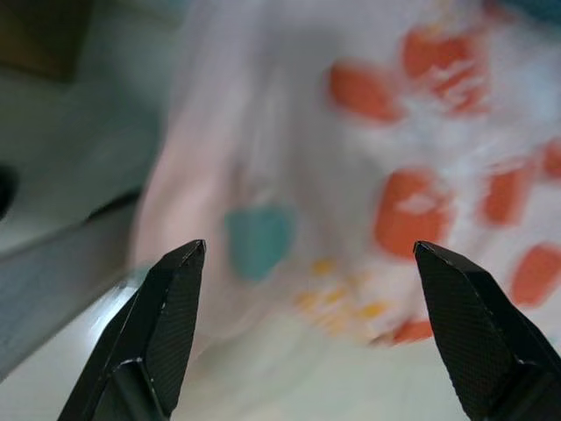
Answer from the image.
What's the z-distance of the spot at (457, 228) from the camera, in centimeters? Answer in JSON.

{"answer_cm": 23.3}

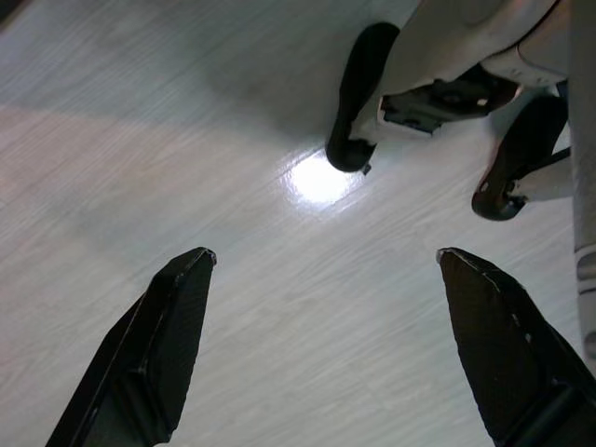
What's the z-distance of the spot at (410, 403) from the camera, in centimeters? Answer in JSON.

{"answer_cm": 72.7}

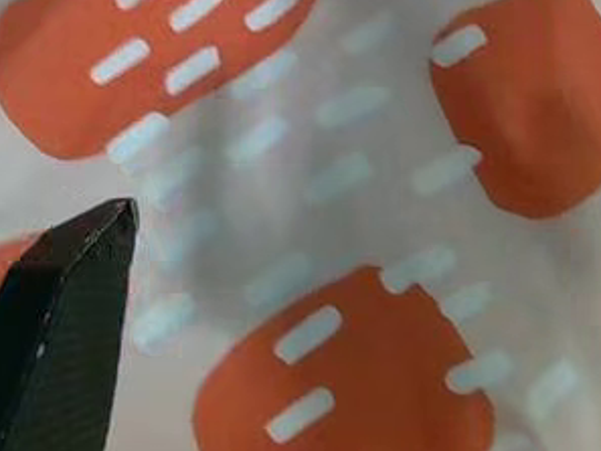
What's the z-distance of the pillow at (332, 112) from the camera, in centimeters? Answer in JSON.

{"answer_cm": 18.0}

